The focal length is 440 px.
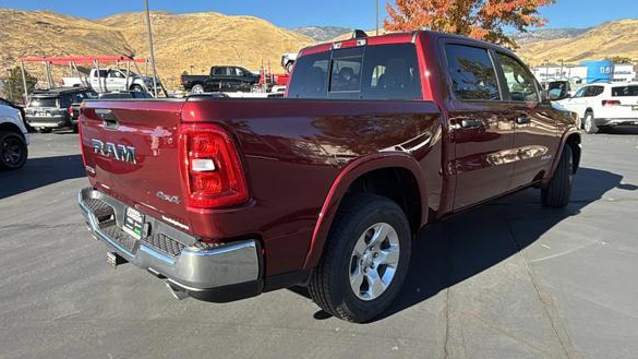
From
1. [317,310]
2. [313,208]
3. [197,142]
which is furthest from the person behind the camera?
[317,310]

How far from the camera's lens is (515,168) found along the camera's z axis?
14.0 ft

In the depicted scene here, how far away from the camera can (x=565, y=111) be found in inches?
208

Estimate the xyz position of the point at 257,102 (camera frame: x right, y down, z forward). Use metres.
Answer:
(-0.30, -0.38, 2.18)

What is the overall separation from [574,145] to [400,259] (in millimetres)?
3946

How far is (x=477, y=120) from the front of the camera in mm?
3606

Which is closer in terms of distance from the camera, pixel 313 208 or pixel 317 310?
pixel 313 208

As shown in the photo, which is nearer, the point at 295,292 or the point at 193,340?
the point at 193,340

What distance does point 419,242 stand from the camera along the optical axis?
442 cm

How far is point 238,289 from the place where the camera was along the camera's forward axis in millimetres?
2214

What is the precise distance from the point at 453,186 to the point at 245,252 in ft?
6.31

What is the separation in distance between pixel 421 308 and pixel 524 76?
289cm

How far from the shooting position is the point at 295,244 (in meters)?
2.37

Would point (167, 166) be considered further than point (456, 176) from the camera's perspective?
No

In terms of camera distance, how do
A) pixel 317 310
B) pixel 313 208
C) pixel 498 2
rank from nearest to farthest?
pixel 313 208 < pixel 317 310 < pixel 498 2

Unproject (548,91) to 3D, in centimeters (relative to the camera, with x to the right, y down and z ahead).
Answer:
(263, -101, 505)

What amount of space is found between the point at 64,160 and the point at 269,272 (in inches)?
380

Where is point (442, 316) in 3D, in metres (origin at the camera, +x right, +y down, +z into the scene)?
(0.84, 0.94, 3.03)

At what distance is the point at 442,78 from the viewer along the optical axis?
3.36 metres

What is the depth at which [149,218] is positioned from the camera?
2.53 meters

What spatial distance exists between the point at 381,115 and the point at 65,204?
5.25 meters

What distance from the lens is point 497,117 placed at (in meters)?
3.90

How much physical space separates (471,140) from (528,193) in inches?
136
